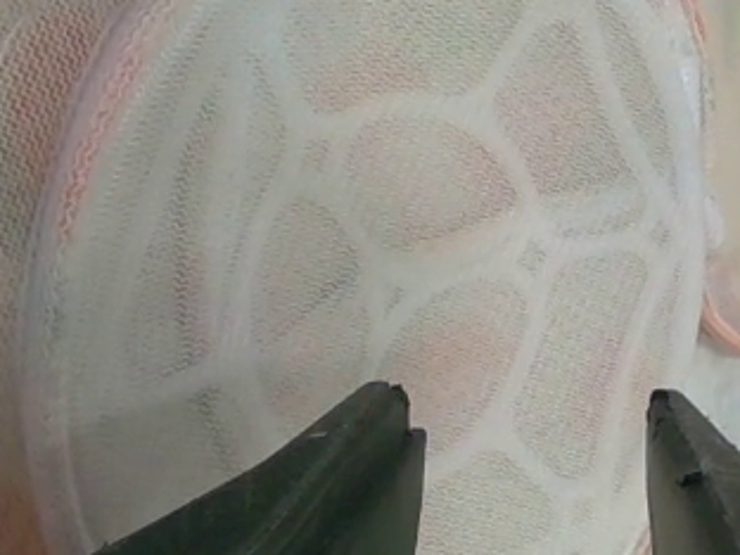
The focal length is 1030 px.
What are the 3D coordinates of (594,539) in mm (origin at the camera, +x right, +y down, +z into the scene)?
(47, 55, 208)

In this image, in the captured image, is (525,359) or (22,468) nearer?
(22,468)

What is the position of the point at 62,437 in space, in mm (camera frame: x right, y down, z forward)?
(-37, 20, 134)

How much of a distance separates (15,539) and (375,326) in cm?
7.3

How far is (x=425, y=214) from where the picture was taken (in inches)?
7.42

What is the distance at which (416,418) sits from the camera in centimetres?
19.7

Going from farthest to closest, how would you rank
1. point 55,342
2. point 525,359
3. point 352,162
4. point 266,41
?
point 525,359
point 352,162
point 266,41
point 55,342

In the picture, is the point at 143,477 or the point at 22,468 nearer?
the point at 22,468

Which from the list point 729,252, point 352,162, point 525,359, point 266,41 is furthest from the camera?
point 729,252

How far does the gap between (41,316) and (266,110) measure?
48 mm

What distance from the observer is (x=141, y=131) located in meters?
0.14

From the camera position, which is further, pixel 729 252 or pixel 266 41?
pixel 729 252

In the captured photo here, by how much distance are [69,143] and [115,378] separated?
0.03 metres

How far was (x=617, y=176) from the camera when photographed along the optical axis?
0.679ft

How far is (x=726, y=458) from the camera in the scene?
105 millimetres

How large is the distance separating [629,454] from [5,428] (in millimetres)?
130

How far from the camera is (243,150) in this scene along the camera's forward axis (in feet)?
0.52

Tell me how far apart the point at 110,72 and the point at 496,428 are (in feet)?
0.36

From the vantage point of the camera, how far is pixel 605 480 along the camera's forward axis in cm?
21.3

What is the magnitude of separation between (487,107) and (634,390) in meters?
0.07

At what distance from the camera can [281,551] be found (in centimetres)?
8.8

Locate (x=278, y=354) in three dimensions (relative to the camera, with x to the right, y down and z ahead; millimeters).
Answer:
(-14, 13, 174)

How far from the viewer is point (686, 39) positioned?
0.20 metres
